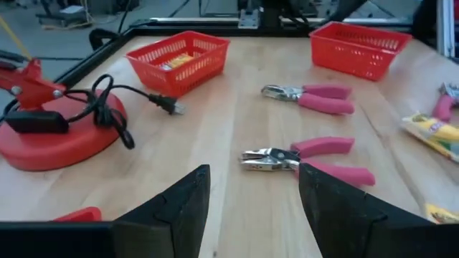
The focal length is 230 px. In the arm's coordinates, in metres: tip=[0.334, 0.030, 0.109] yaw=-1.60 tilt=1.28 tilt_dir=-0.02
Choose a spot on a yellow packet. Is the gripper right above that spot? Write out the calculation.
Yellow packet: pixel (440, 216)
Where the gripper would land: below the image
Gap right in the image ≈ 0.178 m
Gap up in the image ≈ 0.045 m
Image right, in the arm's axes = (cos(yaw), sin(yaw)) = (cos(-1.60), sin(-1.60)) = (-0.029, -1.000)
Image up, in the arm's axes = (-sin(yaw), cos(yaw)) = (1.000, -0.029)
Move = gap right * image right + gap up * image up = 0.178 * (-0.029, -1.000) + 0.045 * (1.000, -0.029) = (0.040, -0.179) m
Target = tip + move = (0.334, 0.030) + (0.040, -0.179) = (0.374, -0.149) m
Distance to move = sqrt(0.040^2 + (-0.179)^2) = 0.183 m
Lined up (within 0.02 m)? 0.183 >= 0.02, so no
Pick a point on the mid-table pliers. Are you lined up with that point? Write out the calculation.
Mid-table pliers: pixel (271, 158)
Where the gripper would land: below the image
Gap right in the image ≈ 0.032 m
Gap up in the image ≈ 0.114 m
Image right, in the arm's axes = (cos(yaw), sin(yaw)) = (cos(-1.60), sin(-1.60)) = (-0.029, -1.000)
Image up, in the arm's axes = (-sin(yaw), cos(yaw)) = (1.000, -0.029)
Move = gap right * image right + gap up * image up = 0.032 * (-0.029, -1.000) + 0.114 * (1.000, -0.029) = (0.113, -0.035) m
Target = tip + move = (0.334, 0.030) + (0.113, -0.035) = (0.447, -0.005) m
Distance to move = sqrt(0.113^2 + (-0.035)^2) = 0.118 m
Lined up (within 0.02 m)? 0.118 >= 0.02, so no
